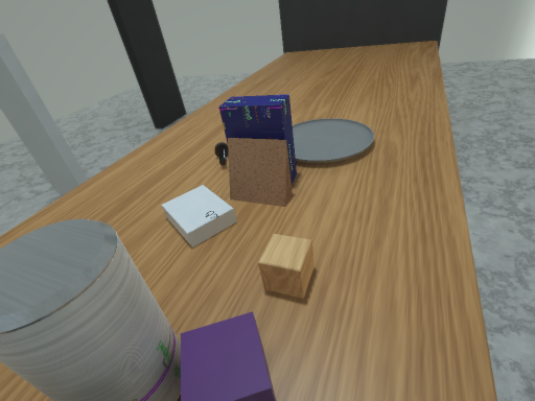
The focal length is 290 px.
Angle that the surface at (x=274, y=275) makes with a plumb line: 0°
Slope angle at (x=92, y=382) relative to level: 90°
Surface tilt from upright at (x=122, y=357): 0°
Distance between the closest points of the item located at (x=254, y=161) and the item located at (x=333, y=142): 64 millimeters
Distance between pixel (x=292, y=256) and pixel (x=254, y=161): 146 millimeters
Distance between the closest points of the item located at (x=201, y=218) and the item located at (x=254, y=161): 18 millimeters
